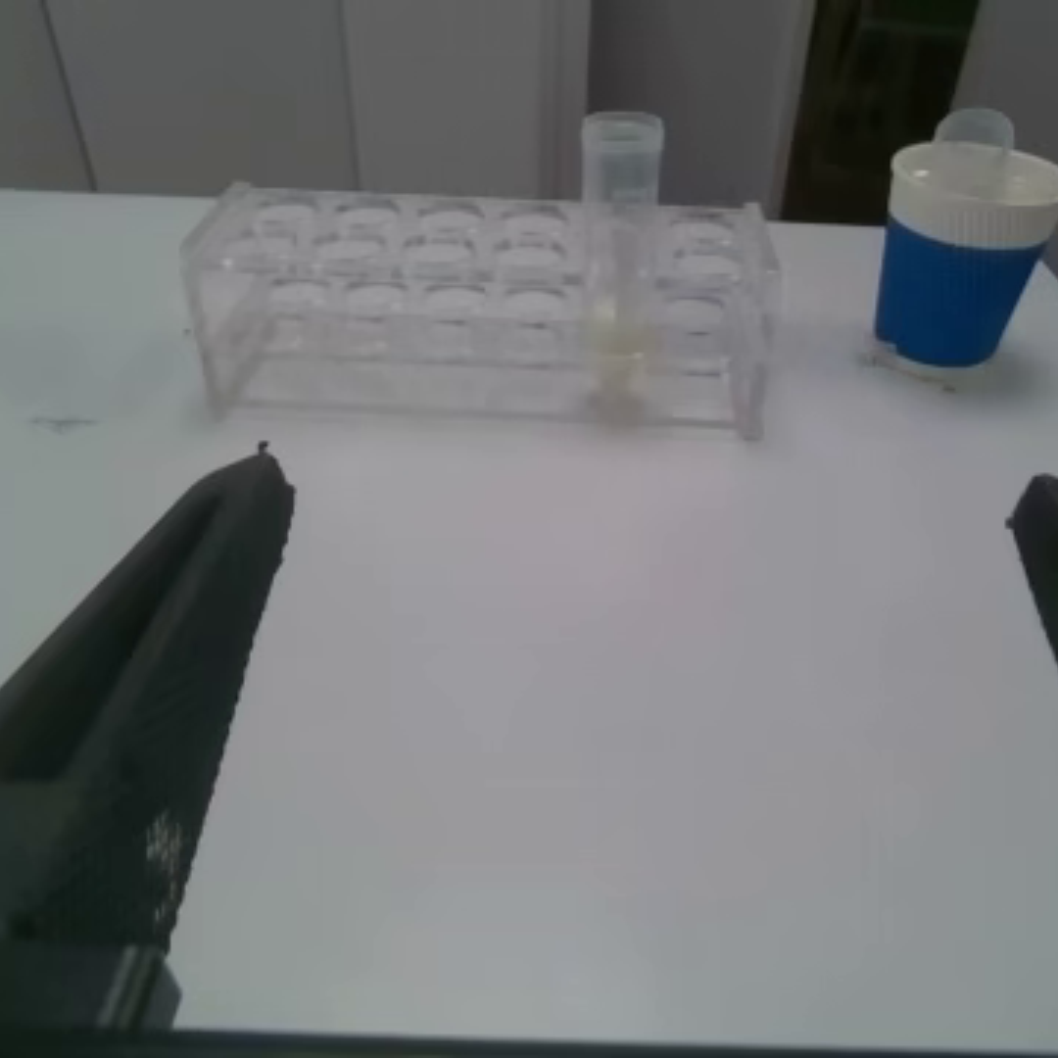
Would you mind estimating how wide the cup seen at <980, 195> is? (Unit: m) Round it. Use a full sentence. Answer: To grasp the cup seen at <980, 195>, the gripper must open about 0.07 metres.
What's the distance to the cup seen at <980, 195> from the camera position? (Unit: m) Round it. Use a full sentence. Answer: In this image, the depth of the cup seen at <980, 195> is roughly 0.41 metres.
